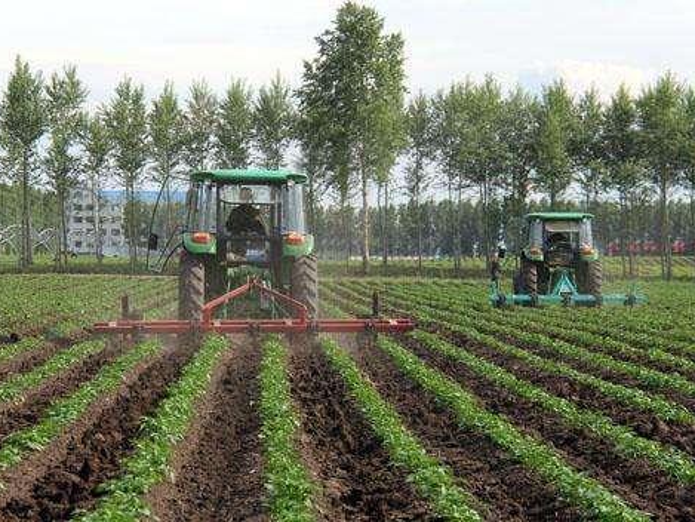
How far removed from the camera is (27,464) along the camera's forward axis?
28.0ft

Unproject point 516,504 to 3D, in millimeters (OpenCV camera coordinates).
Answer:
(1352, 1953, 7907)

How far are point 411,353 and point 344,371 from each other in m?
3.09

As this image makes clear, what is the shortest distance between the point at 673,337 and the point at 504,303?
288 inches

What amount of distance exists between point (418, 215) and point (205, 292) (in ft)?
174

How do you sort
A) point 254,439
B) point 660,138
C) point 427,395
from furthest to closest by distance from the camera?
1. point 660,138
2. point 427,395
3. point 254,439

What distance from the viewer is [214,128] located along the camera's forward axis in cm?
6621

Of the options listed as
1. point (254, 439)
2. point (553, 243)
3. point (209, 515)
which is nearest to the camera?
point (209, 515)

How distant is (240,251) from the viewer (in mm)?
19139

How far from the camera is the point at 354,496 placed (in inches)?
320

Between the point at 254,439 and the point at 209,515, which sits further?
the point at 254,439

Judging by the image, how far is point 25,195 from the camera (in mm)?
57797

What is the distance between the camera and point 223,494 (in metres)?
8.11

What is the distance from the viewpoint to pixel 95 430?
1017 centimetres

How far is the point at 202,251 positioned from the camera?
60.1 ft

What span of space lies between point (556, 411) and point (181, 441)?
178 inches

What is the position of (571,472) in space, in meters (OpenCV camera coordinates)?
(1.92, 1.81, 8.48)

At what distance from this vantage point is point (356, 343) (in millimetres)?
19160

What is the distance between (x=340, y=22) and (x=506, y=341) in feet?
130

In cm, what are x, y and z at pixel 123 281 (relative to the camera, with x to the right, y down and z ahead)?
(-1054, 94, 4583)

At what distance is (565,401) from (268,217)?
8769 millimetres

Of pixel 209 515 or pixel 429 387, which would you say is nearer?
pixel 209 515

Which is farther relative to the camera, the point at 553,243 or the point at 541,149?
the point at 541,149
